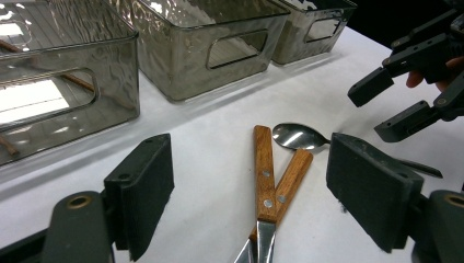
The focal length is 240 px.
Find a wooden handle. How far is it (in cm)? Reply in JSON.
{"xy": [266, 209], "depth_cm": 15.1}
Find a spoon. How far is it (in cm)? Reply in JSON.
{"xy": [296, 136], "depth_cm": 23.3}
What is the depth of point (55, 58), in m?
0.13
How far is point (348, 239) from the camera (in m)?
0.17
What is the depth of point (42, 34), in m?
0.26
